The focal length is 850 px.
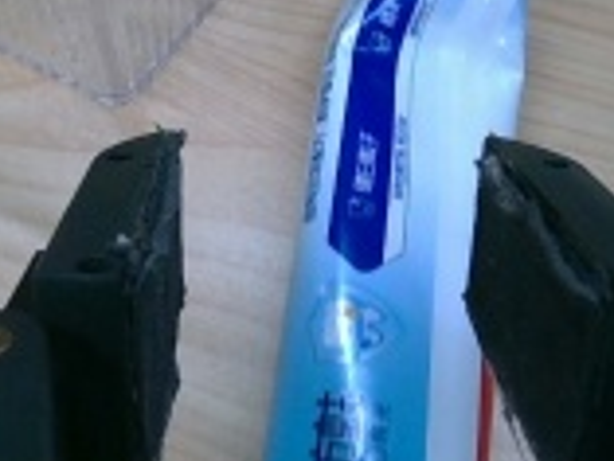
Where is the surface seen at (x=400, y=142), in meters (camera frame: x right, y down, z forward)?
(0.019, -0.018, 0.176)

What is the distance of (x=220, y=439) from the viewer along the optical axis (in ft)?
0.58

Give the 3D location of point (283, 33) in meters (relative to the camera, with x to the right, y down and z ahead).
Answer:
(-0.006, -0.054, 0.227)

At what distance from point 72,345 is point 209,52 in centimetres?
15.9

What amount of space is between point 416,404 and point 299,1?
0.13 metres

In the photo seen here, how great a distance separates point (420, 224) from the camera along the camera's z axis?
165 mm

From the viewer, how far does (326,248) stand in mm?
161

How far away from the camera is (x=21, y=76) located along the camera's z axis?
0.714ft

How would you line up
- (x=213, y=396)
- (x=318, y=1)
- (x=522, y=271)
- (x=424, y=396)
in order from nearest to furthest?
(x=522, y=271) < (x=424, y=396) < (x=213, y=396) < (x=318, y=1)

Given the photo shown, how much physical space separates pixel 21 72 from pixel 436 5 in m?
0.11

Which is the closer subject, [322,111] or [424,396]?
[424,396]

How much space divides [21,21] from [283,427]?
119 mm

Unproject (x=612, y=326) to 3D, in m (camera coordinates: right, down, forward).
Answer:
(0.026, 0.008, 0.074)

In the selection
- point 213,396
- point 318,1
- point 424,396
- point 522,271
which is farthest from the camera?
point 318,1

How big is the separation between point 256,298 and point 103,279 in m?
0.12

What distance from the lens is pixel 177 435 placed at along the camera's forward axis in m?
0.18

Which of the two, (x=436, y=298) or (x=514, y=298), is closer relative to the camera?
(x=514, y=298)

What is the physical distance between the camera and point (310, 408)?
0.479 feet

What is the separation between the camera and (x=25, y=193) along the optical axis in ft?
0.66

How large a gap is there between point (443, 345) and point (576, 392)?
0.244 ft

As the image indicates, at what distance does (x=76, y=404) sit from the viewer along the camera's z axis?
0.08 metres

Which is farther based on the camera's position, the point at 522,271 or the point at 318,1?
the point at 318,1

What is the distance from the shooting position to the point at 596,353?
0.249 ft
